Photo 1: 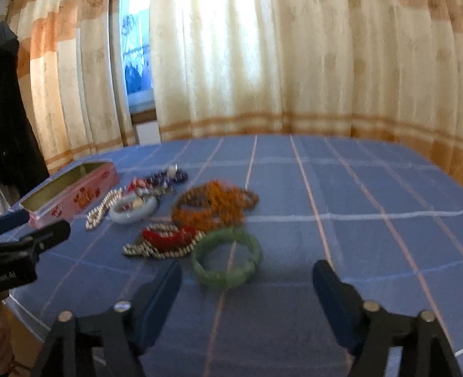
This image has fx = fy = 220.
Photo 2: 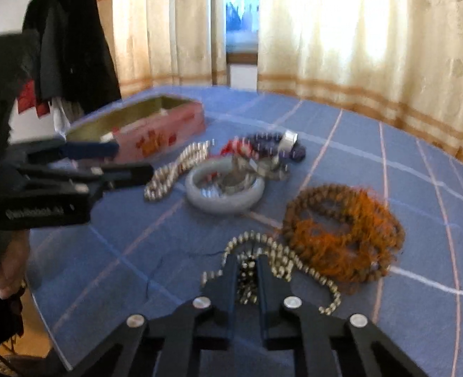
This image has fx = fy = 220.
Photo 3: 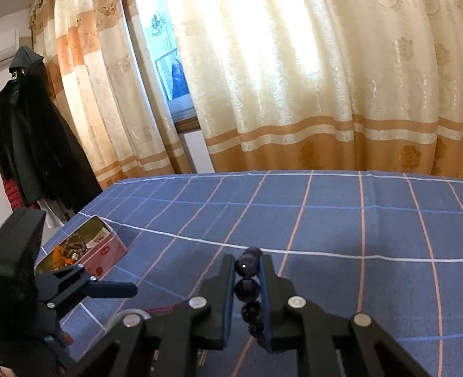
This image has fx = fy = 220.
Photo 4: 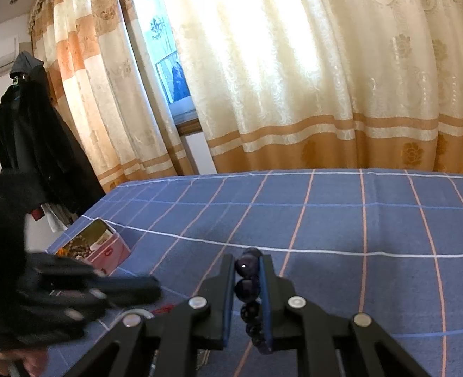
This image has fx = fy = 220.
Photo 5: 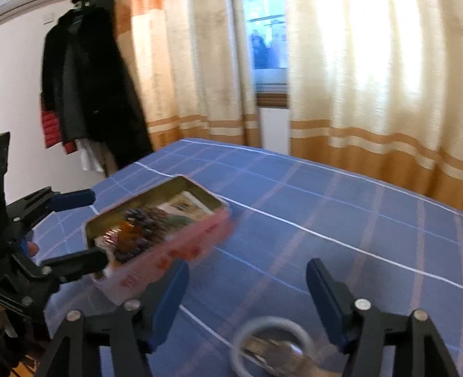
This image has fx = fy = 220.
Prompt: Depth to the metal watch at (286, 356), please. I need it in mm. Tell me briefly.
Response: Close to 142mm.

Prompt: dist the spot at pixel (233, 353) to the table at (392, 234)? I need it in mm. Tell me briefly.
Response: ~266mm

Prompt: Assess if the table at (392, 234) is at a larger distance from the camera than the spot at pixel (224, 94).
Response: No

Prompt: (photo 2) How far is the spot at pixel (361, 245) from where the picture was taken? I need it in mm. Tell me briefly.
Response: 135mm, roughly.

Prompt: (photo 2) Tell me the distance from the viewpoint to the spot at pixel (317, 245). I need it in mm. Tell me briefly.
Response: 137mm, roughly.

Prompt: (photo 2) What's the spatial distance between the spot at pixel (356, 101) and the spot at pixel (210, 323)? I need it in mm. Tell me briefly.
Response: Around 862mm, point to point.

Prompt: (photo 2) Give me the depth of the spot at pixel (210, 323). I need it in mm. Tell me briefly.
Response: Approximately 66mm.

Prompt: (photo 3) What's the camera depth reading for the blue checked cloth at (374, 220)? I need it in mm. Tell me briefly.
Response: About 235mm from the camera.

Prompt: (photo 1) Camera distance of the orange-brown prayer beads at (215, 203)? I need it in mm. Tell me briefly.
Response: It's 261mm away.

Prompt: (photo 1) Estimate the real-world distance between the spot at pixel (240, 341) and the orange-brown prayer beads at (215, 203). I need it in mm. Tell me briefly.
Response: Looks like 168mm.

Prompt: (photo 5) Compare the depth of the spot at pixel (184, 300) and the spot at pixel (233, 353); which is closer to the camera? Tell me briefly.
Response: Should be the spot at pixel (233, 353).

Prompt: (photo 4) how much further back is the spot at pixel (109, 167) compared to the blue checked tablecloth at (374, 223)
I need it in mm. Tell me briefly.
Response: 933mm behind.

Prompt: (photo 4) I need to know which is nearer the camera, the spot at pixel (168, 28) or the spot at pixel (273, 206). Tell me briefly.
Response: It's the spot at pixel (273, 206).

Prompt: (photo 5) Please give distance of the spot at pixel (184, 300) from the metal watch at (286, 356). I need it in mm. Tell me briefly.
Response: Roughly 125mm in a straight line.

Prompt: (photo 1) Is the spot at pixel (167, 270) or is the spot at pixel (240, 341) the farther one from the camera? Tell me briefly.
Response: The spot at pixel (240, 341) is further away.

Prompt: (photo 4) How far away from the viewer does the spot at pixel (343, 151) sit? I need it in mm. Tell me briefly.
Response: Its depth is about 637mm.

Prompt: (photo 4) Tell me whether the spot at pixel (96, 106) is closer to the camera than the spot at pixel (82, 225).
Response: No

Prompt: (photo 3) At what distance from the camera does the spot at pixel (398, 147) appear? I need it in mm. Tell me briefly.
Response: Approximately 521mm.

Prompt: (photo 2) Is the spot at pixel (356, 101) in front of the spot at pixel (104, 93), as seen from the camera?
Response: Yes

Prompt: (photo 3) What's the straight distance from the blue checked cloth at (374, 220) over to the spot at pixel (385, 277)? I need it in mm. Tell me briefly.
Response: I'd say 93mm.

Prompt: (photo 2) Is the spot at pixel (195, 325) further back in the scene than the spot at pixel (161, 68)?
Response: No

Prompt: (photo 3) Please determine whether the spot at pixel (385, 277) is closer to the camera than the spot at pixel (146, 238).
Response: Yes

